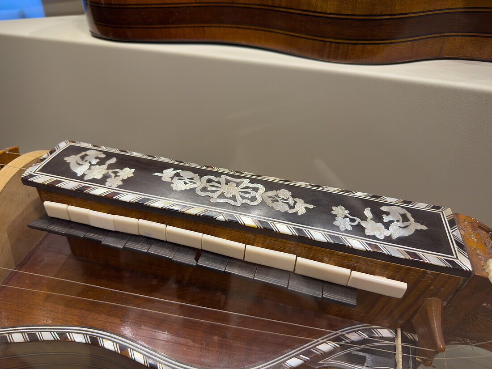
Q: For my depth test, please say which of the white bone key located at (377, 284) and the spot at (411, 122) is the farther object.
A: spot at (411, 122)
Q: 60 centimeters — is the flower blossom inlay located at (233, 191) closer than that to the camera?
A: Yes
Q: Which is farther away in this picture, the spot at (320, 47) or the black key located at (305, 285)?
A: spot at (320, 47)
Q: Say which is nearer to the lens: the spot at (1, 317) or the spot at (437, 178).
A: spot at (1, 317)
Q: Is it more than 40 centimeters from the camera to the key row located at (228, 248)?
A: No
